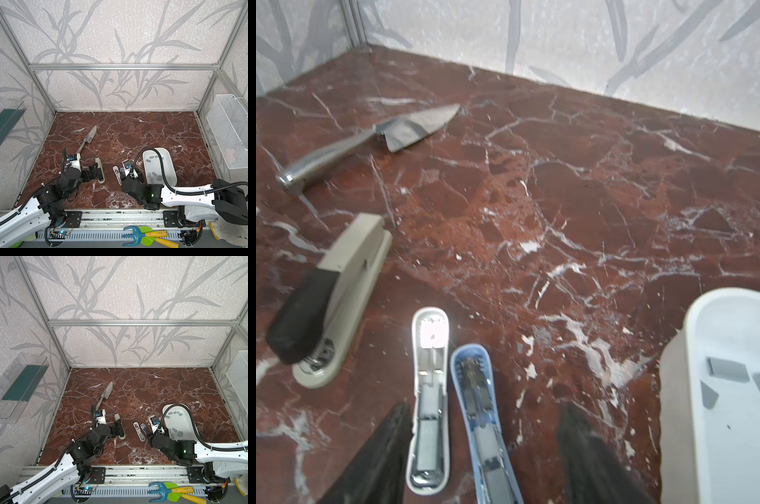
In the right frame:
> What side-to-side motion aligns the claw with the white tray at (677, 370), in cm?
right: 13 cm
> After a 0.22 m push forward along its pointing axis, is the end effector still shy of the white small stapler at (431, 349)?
no
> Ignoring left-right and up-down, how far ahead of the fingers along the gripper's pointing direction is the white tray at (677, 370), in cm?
~7 cm
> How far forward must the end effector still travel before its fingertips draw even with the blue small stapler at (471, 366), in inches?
~3 in
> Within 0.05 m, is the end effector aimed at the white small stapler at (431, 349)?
no
